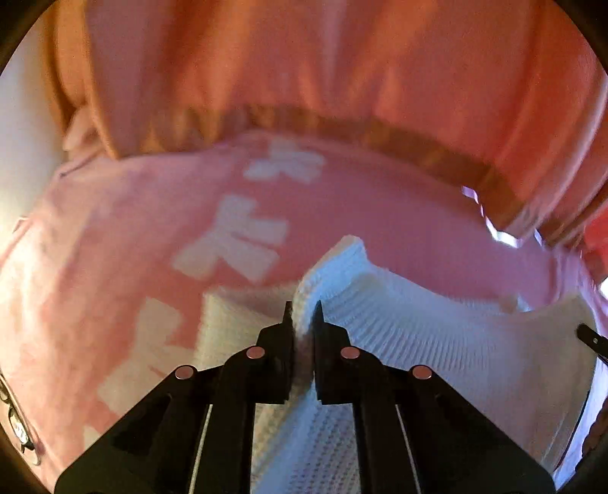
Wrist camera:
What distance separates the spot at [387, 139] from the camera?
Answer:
approximately 32.3cm
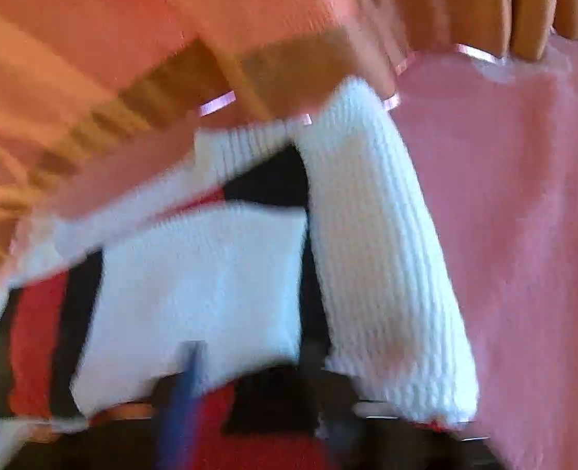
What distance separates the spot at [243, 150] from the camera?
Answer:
approximately 21.1cm
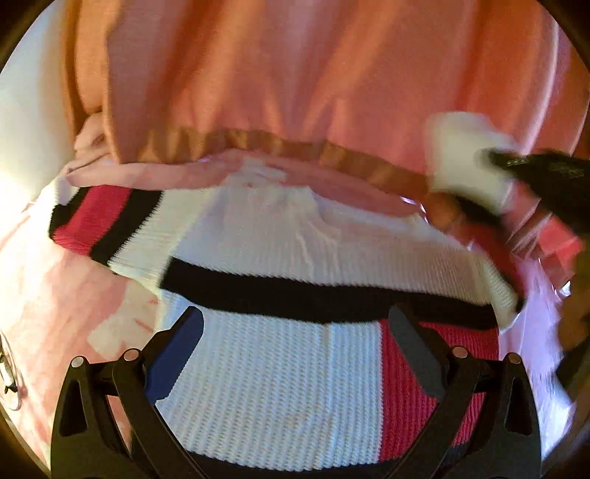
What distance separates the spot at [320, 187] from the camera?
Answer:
approximately 41.6cm
